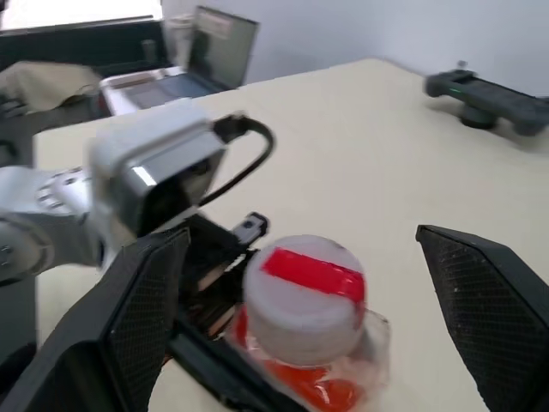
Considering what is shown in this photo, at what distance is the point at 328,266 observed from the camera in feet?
0.34

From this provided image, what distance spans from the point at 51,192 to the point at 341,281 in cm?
19.8

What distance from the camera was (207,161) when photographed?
0.13 metres

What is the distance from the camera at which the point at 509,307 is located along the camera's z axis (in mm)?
65

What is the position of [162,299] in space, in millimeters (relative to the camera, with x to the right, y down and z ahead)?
(-25, 22, 80)

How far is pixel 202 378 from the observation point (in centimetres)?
12.1

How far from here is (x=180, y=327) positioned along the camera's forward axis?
136 millimetres

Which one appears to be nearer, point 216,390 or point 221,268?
point 216,390

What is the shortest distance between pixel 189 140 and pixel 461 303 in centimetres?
10.3

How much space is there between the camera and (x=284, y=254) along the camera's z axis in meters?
0.11

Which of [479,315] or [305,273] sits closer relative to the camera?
[479,315]

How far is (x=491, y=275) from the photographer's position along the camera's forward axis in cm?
7.0

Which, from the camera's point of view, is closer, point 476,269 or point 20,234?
point 476,269

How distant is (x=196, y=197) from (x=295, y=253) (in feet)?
0.23

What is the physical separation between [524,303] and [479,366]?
2.1cm

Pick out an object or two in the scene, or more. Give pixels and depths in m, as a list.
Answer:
- cap [307,292]: 0.099 m

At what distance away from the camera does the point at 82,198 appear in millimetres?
207

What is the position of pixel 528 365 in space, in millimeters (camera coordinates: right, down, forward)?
(47, 28, 60)
